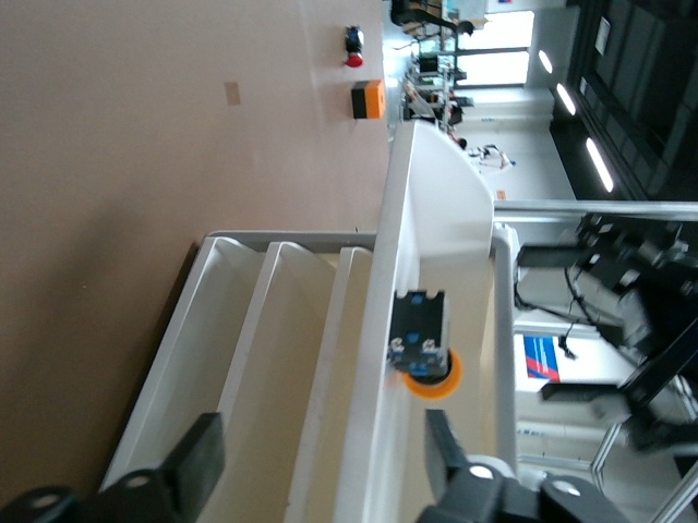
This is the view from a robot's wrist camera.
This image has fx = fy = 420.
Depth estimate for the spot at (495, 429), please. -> 27.7 cm.
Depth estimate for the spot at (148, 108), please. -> 33.4 cm.
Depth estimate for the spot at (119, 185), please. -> 30.7 cm.
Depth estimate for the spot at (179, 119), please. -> 37.1 cm.
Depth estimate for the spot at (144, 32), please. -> 32.6 cm.
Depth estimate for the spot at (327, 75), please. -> 79.2 cm.
